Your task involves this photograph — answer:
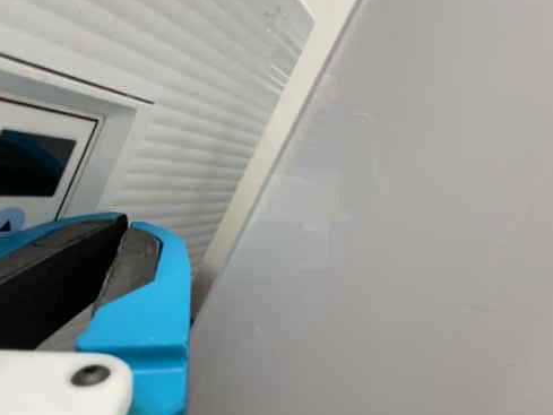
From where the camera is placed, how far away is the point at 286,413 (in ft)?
0.719

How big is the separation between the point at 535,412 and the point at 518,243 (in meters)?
0.064

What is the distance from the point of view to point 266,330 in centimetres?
21.7

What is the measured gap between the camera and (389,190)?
7.89 inches

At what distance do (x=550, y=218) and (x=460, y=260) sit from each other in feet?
0.114

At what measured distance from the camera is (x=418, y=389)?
0.206 m

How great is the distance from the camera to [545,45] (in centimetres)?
18.5

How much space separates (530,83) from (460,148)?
3.3cm

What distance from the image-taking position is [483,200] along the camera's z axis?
0.193 metres

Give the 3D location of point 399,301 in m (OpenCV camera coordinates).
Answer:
(0.049, 0.037, 0.203)

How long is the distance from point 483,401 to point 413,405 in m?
0.026

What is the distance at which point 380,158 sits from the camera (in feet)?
0.657

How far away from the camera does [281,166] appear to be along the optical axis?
8.29 inches

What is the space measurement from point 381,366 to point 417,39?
130 mm

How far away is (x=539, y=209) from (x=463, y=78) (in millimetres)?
56

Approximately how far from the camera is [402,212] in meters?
0.200

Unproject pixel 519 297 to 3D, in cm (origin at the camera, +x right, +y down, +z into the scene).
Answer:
(9.1, 3.4, 19.3)

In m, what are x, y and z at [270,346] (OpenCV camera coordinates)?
(-0.002, 0.059, 0.217)
